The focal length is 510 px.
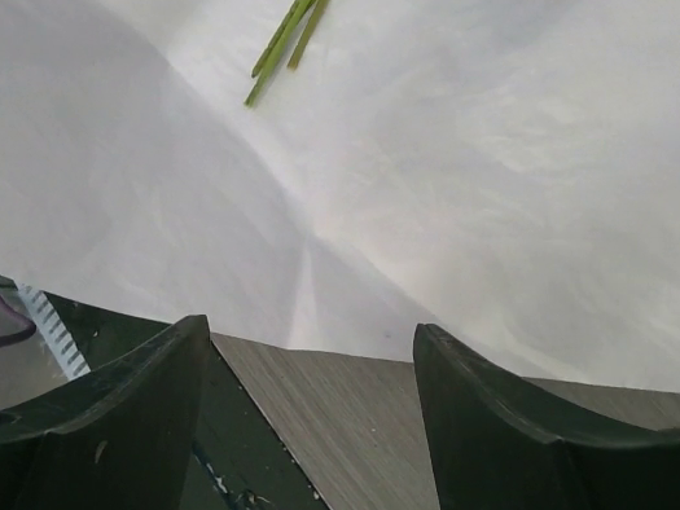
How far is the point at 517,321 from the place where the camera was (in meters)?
0.296

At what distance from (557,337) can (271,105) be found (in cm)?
24.0

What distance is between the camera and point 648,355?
0.274 metres

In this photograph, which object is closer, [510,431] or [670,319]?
[510,431]

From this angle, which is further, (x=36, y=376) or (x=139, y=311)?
(x=36, y=376)

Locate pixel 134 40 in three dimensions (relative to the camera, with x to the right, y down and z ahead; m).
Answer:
(-0.167, -0.174, 0.407)

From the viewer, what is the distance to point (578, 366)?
284mm

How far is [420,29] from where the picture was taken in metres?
0.330

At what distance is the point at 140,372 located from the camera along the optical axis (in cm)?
9.7

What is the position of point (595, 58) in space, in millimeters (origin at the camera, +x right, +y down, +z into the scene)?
(144, -111, 296)

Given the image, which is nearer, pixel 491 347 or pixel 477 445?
pixel 477 445

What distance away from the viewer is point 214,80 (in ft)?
1.240

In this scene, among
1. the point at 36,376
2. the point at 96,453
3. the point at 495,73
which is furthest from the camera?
the point at 36,376

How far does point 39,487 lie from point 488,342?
10.71 inches

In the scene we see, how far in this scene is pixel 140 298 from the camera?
0.988ft

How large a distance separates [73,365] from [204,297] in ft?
0.541

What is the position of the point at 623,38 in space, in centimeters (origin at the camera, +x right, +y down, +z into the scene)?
(15.8, -12.1, 29.2)

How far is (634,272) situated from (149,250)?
0.937ft

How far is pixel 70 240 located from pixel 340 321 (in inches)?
6.78

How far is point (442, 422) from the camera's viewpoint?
0.383 ft

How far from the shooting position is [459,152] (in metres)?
0.315

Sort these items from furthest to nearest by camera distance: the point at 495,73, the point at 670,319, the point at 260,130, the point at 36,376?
the point at 36,376, the point at 260,130, the point at 495,73, the point at 670,319

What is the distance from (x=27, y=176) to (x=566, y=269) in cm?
31.8
